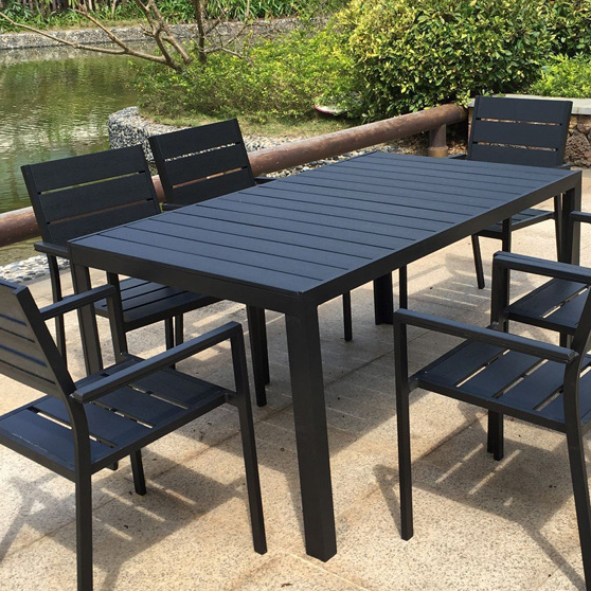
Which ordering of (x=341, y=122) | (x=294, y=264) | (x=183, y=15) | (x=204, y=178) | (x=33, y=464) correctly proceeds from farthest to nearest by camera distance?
(x=183, y=15) → (x=341, y=122) → (x=204, y=178) → (x=33, y=464) → (x=294, y=264)

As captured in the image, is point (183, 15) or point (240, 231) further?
point (183, 15)

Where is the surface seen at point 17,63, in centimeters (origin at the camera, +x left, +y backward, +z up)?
(565, -1913, 473)

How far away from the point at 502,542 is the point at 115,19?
22.1 m

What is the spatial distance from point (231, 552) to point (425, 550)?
55 cm

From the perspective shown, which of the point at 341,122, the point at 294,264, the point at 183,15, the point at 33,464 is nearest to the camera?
the point at 294,264

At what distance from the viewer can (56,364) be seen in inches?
85.1

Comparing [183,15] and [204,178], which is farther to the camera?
[183,15]

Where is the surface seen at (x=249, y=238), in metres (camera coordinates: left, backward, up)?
(0.15, -2.96, 0.18)

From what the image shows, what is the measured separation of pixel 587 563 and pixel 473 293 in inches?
95.2

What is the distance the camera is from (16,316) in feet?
6.97

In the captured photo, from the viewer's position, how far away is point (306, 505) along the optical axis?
2.56 metres

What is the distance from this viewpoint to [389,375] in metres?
3.74

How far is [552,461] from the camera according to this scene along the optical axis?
9.83 feet

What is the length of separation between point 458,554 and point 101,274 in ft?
10.3

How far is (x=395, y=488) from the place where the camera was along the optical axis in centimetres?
291

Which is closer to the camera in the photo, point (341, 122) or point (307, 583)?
point (307, 583)

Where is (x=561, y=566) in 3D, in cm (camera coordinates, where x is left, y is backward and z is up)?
(-72, -245, -73)

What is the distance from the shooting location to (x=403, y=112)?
25.7 ft

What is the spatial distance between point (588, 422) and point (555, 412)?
85mm

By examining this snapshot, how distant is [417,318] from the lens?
248 cm

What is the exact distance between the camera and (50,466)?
7.62 ft

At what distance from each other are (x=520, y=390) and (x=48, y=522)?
149 centimetres
